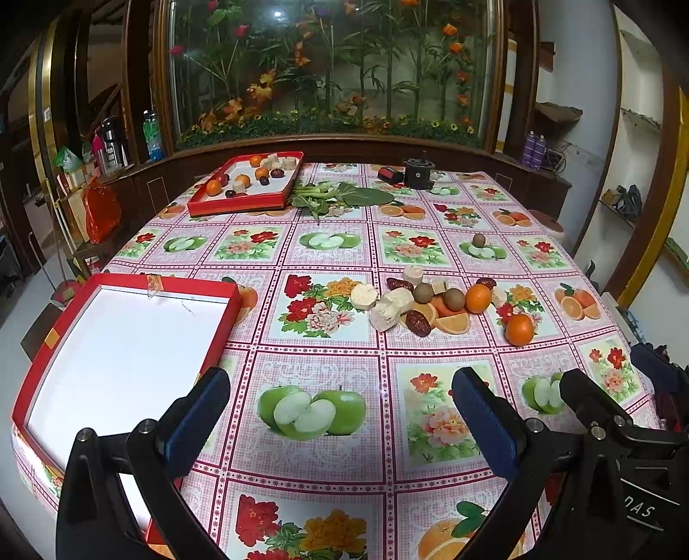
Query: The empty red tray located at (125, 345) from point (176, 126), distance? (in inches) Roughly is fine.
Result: 53 inches
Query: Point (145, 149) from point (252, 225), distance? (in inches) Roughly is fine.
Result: 50 inches
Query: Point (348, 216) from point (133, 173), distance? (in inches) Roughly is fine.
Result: 51 inches
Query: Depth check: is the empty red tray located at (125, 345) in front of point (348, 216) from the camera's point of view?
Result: yes
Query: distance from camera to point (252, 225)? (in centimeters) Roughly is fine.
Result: 39 centimeters
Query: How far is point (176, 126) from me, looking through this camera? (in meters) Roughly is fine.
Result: 0.99 meters
